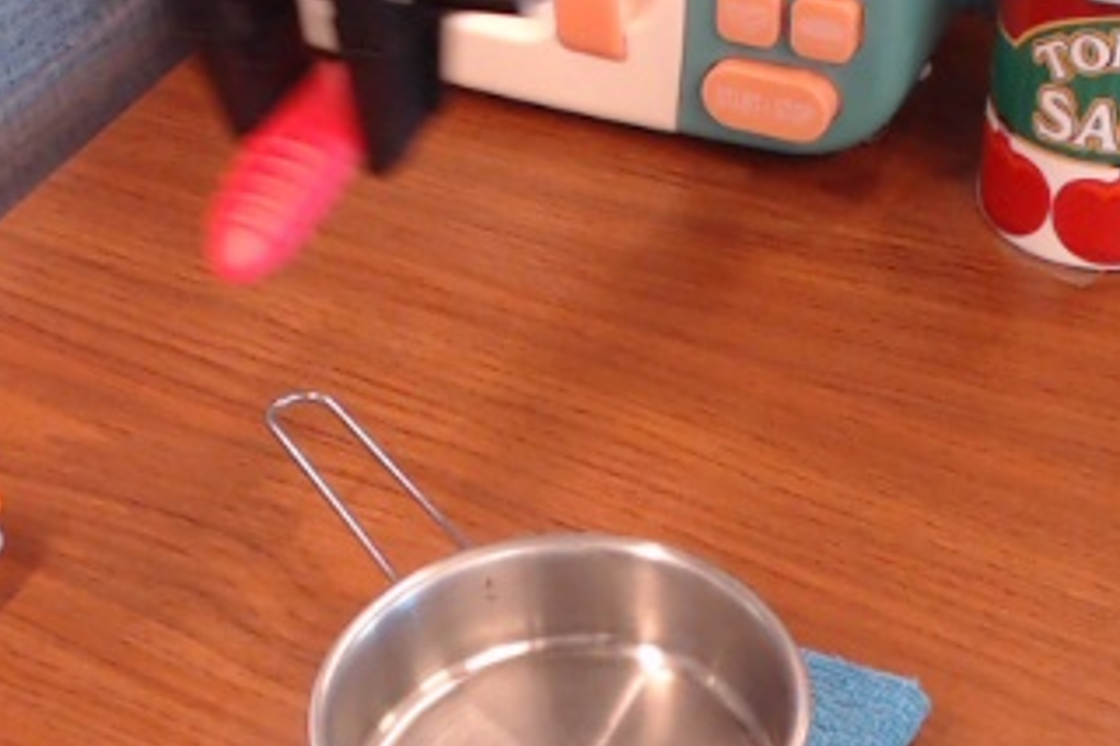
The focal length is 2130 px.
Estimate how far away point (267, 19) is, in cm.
44.7
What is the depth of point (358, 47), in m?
0.425
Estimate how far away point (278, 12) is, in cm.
45.1
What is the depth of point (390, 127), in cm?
44.0
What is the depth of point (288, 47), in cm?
45.8
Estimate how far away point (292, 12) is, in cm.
45.6
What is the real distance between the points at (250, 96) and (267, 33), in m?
0.014
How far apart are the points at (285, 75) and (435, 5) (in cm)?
5.1
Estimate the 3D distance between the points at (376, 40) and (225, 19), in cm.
3.4
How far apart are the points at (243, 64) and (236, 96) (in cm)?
0.9
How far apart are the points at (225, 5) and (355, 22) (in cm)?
3.0
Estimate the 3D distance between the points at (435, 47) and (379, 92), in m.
0.024
